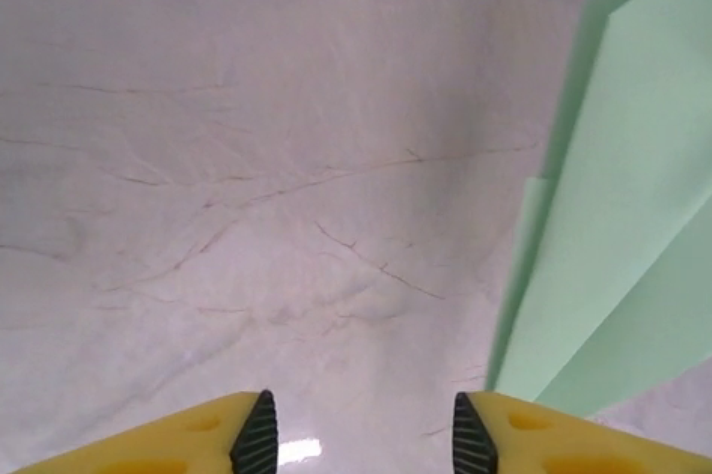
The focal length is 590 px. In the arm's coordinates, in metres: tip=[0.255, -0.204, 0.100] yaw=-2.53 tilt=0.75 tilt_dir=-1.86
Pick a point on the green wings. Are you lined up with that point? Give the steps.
Green wings: at (669, 182)
Where the gripper would land if it went straight down: (180, 324)
Offset right in the picture ≈ 0.101 m
Offset up in the picture ≈ 0.038 m
Picture right, in the arm's axes = (cos(yaw), sin(yaw)) = (cos(-2.53), sin(-2.53)) = (-0.819, -0.574)
Picture up, in the arm's axes = (-sin(yaw), cos(yaw)) = (0.574, -0.819)
Move = offset right × picture right + offset up × picture up = 0.101 × (-0.819, -0.574) + 0.038 × (0.574, -0.819) = (-0.061, -0.089) m
New position = tip + move = (0.255, -0.204) + (-0.061, -0.089) = (0.194, -0.293) m
Length of the move = √((-0.061)² + (-0.089)²) = 0.108 m
Lined up (within 0.02 m)? 0.108 ≥ 0.02, so no
